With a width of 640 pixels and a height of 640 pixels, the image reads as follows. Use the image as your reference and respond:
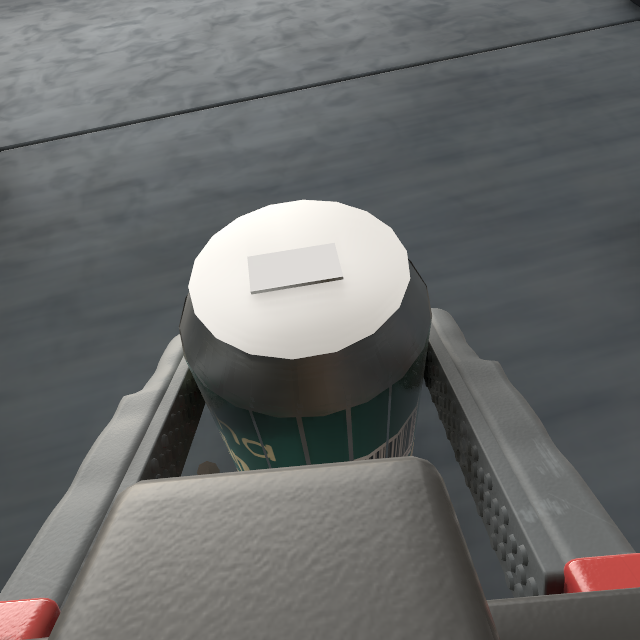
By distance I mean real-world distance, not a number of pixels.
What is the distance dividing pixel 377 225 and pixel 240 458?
7.7 centimetres

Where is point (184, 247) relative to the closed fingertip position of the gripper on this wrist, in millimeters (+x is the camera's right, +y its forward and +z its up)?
(-83, 157, 53)

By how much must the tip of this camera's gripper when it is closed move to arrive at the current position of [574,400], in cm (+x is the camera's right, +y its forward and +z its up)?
(12.0, 7.1, -2.9)

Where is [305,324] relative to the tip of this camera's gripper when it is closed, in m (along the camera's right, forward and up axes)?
(-0.001, -0.053, 0.007)

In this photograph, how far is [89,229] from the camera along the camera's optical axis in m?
0.344

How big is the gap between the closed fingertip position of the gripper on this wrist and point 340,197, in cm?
20.0

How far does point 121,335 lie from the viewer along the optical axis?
0.284 m

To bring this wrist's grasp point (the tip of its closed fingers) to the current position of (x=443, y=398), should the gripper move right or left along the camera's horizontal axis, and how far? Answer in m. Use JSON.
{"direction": "right", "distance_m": 0.033}

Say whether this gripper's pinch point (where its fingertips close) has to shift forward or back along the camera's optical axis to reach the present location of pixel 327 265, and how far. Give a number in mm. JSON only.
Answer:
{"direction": "back", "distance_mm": 44}

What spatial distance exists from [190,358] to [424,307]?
0.059 metres

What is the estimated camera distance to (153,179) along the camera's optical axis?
1.231ft

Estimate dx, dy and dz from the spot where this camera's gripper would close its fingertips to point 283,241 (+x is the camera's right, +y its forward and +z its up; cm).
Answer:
(-0.7, -3.5, 2.8)

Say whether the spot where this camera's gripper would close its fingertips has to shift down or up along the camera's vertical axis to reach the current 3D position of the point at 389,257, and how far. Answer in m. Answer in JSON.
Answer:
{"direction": "up", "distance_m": 0.023}

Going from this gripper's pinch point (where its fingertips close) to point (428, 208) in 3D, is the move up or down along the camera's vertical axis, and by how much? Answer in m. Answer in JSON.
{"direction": "up", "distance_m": 0.079}

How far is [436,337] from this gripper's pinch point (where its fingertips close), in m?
0.042

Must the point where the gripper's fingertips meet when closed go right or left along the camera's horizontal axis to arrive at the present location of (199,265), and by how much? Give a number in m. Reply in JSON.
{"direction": "left", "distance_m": 0.028}

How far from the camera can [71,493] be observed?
98mm

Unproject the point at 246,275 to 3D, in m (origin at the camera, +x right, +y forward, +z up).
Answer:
(-0.018, 0.126, 0.011)

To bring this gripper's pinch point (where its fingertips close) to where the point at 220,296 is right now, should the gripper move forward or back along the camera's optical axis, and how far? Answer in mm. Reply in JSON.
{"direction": "back", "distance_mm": 46}

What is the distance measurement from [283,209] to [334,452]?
0.066 metres
